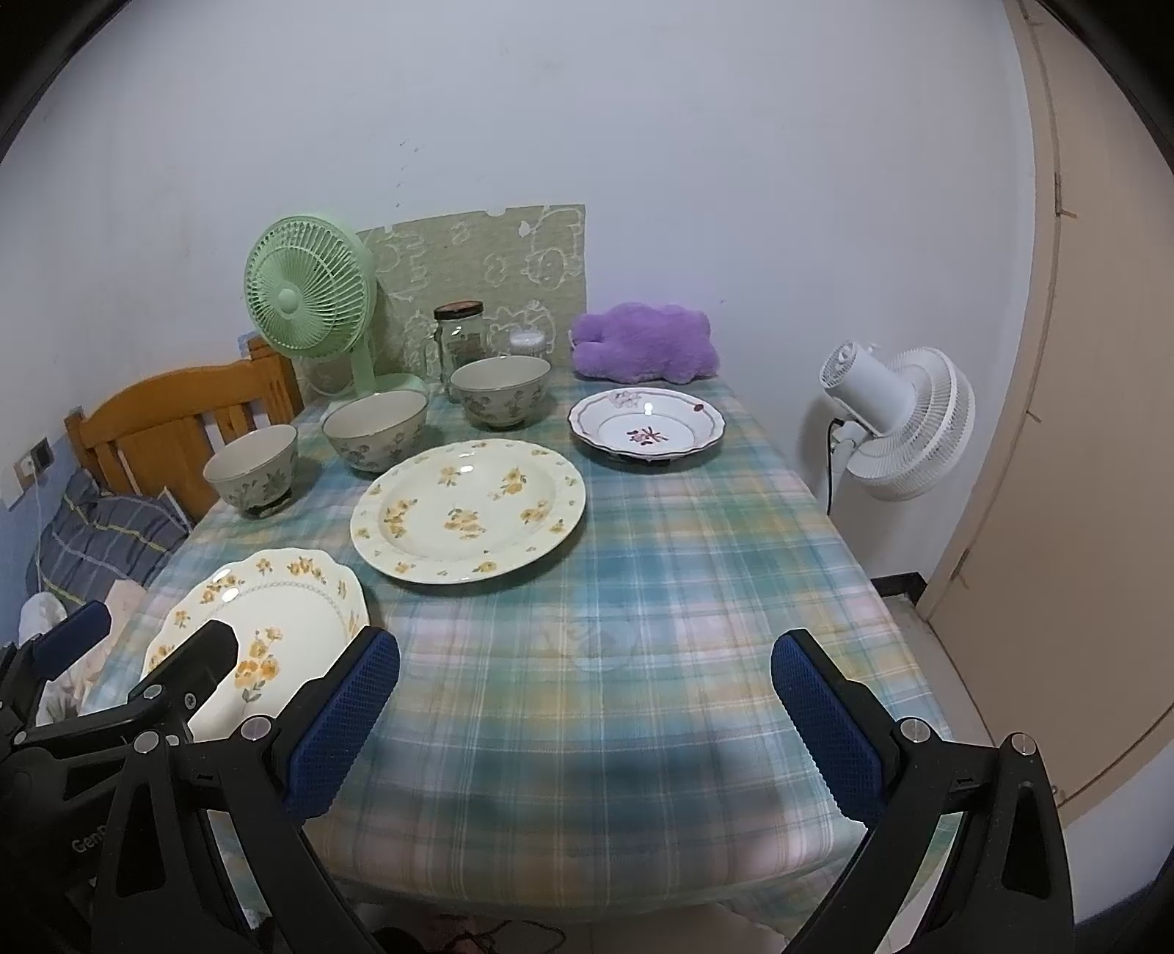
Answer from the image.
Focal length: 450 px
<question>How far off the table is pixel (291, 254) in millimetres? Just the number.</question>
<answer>266</answer>
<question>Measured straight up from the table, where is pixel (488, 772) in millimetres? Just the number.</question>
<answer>0</answer>
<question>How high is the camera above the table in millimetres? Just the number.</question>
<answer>244</answer>
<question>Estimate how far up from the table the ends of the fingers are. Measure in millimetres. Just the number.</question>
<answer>140</answer>
